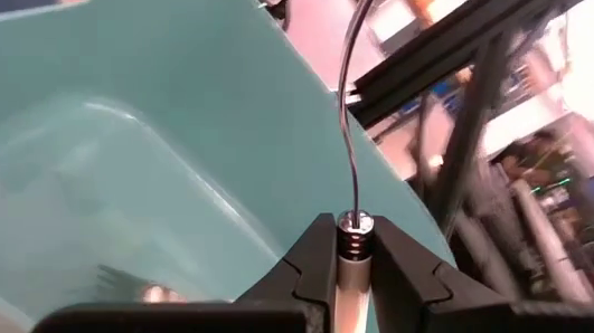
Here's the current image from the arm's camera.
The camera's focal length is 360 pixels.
distance to the spot at x=562, y=108 minus distance to the spot at x=75, y=143: 341.3 cm.
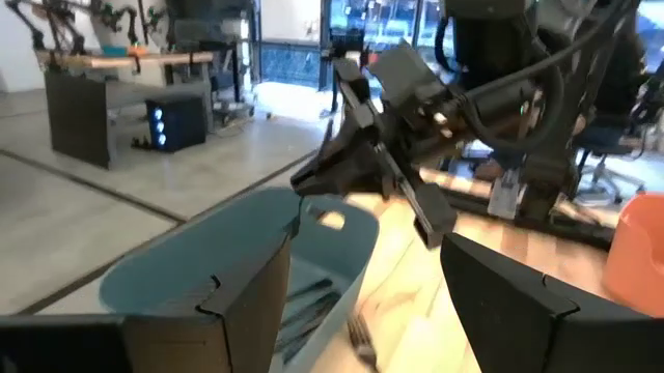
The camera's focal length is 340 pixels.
distance to the spot at x=9, y=260 minus distance to the spot at x=486, y=230: 103.2 cm.
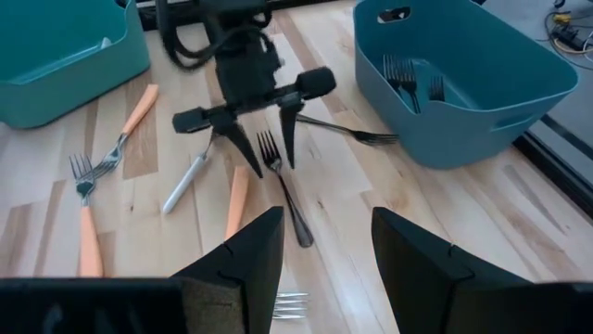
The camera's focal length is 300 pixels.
distance to the spot at x=273, y=28 minus distance to the spot at x=321, y=269: 32.1 cm.
